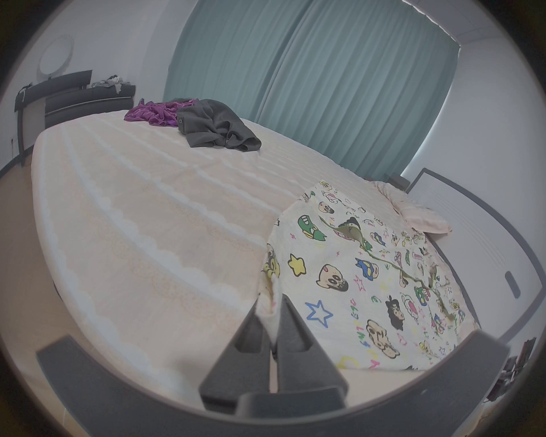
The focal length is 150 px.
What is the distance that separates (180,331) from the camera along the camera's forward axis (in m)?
0.076

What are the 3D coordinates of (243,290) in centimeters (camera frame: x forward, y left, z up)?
(12.0, 2.5, -6.2)

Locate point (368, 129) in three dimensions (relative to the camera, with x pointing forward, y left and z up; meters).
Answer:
(1.204, -0.979, 0.908)

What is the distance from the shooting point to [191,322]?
8.4 centimetres

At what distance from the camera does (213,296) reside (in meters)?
0.105

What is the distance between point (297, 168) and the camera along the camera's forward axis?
1.583 ft

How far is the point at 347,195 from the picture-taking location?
504 mm

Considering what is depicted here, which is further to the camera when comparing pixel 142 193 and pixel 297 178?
pixel 297 178

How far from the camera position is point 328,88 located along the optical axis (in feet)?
3.591

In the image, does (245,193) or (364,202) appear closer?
(245,193)

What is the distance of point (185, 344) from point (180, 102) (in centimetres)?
69.8

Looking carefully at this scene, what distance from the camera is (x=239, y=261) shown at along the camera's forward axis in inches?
5.55

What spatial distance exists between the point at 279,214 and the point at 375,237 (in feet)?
0.753

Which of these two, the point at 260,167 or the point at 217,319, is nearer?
the point at 217,319

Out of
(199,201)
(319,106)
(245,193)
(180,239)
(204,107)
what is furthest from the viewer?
(319,106)

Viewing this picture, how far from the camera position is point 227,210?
19.1 centimetres

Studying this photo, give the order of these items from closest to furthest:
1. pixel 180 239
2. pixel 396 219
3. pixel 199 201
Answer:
pixel 180 239, pixel 199 201, pixel 396 219

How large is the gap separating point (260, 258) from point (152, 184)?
0.178 metres

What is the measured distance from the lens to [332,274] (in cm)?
15.1

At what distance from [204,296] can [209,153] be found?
31.8 cm

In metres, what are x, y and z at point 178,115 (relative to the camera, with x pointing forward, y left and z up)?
(0.310, 0.258, 0.284)

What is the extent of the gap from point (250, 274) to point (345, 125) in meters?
1.676

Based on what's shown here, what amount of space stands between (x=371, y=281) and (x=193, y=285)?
21.3 cm
